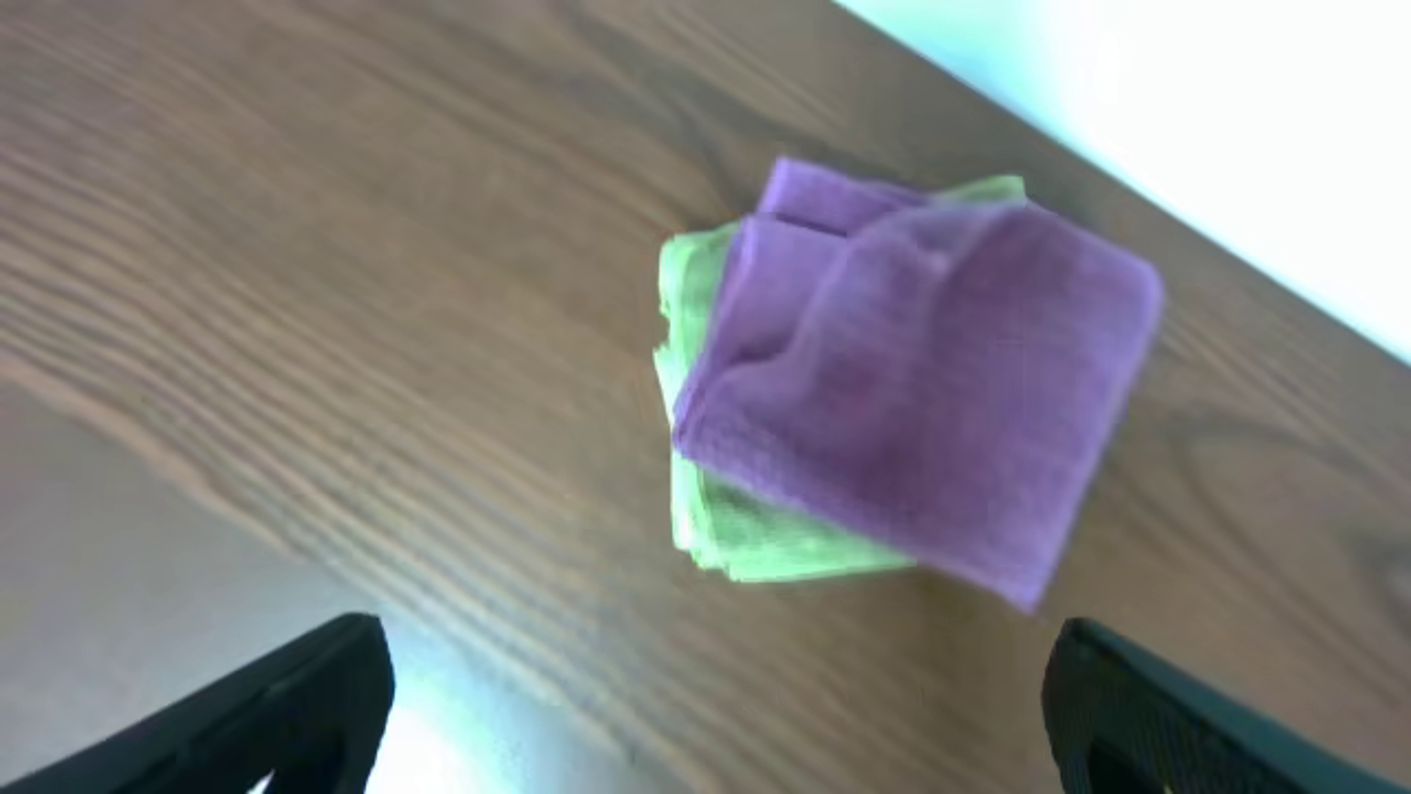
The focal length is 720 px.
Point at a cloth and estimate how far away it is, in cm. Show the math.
Location: (905, 395)
Edges: (724, 280), (1105, 439)
Apparent size = sqrt((1105 - 724)**2 + (439 - 280)**2) = 413 px
True size ~ 14.2 cm
Distance from the camera = focal length * true size / apparent size = 720 * 14.2 / 413 = 24.8 cm
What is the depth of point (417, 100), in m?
0.326
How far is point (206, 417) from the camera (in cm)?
29.2
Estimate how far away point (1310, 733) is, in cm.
32.4
